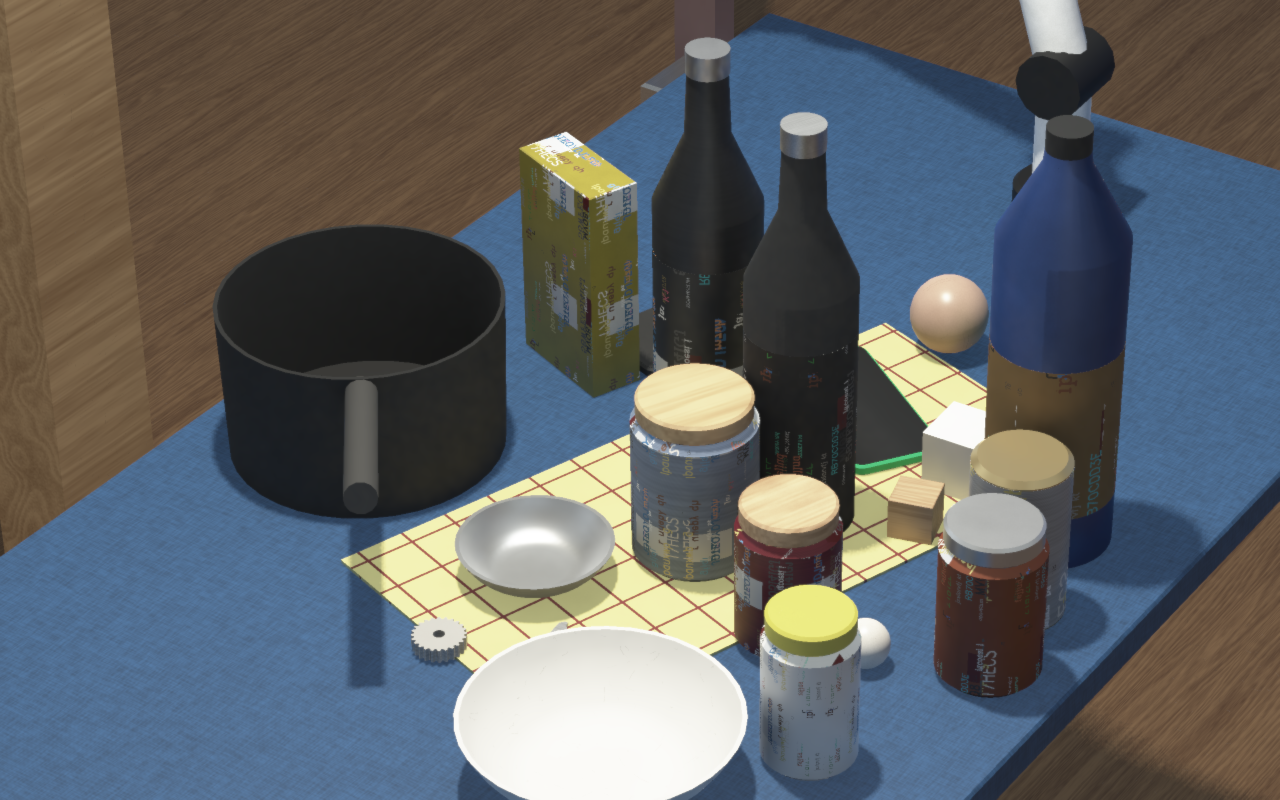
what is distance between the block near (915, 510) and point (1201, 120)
2.45 m.
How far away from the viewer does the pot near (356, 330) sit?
2.63 m.
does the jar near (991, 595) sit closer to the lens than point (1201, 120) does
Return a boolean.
True
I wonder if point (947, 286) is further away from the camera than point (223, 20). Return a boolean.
False
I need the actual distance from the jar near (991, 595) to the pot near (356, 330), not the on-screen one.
0.58 m.
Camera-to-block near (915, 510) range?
2.44 m.
